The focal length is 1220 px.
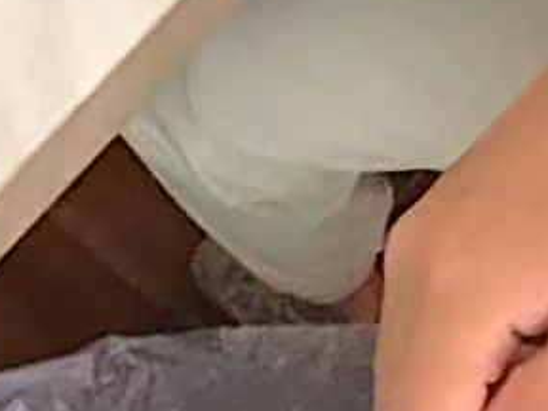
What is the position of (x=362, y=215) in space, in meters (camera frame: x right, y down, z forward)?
(0.058, 0.007, 0.804)

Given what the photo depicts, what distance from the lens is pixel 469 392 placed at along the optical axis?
25.7 cm

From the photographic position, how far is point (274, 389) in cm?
68.5

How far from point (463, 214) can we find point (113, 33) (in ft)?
0.538

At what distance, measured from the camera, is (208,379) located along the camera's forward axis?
66.4 cm

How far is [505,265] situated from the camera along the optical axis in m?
0.254

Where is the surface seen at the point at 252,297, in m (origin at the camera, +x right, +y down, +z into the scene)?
(-0.016, 0.074, 0.996)

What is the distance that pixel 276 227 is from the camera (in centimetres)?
73.6

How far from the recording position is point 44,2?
0.397 m

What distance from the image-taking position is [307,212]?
0.743 m

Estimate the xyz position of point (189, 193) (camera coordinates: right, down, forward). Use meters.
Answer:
(-0.046, -0.007, 0.723)

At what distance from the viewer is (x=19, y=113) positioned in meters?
0.389

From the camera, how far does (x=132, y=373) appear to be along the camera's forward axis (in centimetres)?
65.3

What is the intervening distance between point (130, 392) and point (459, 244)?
16.66 inches
